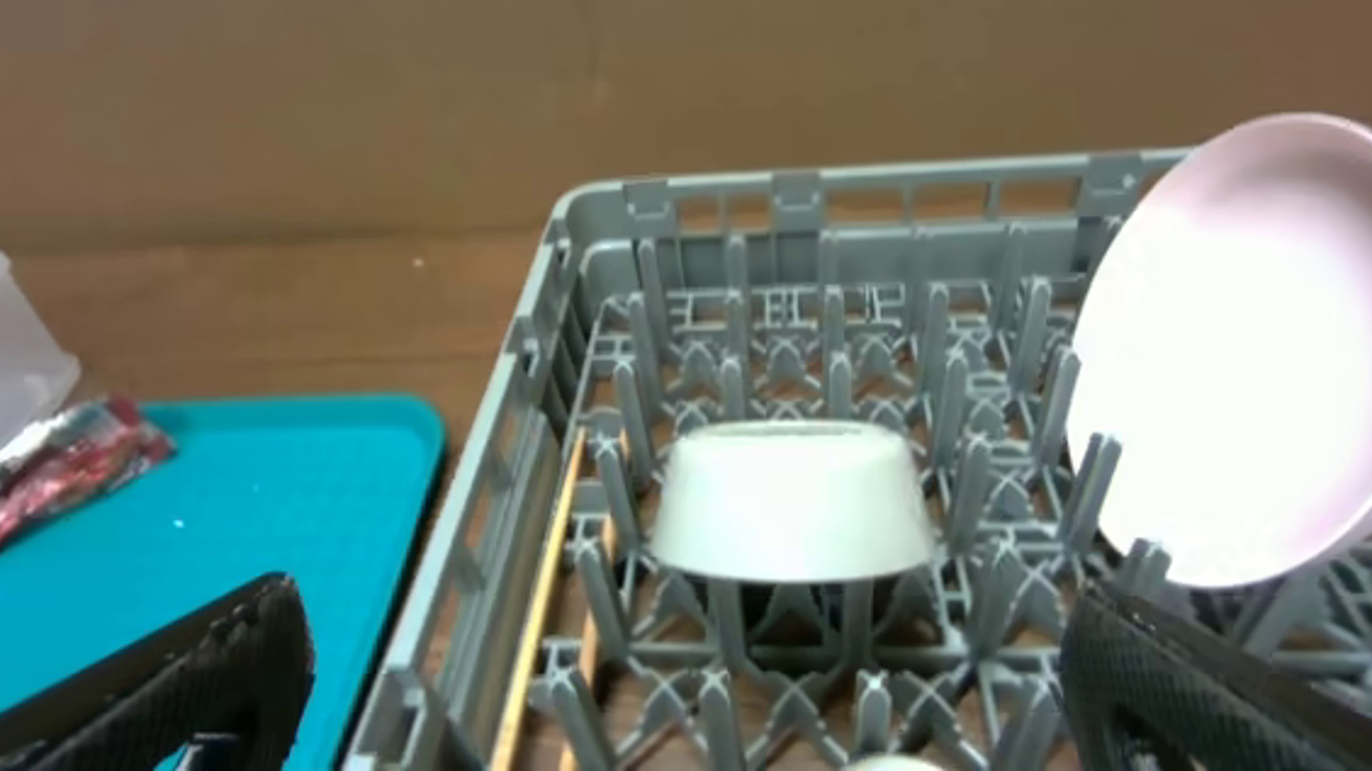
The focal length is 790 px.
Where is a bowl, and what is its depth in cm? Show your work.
Pixel: (1268, 336)
Opposite edges: (1266, 117), (1266, 577)
Size in the image = 577 − 117 = 460 px
Actual size ≈ 17.3 cm
Depth = focal length × actual size / size in the image = 790 × 17.3 / 460 = 29.7 cm
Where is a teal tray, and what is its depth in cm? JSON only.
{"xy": [290, 490], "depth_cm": 47.0}
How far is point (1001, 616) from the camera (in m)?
0.322
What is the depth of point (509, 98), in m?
0.598
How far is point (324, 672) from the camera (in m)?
0.377
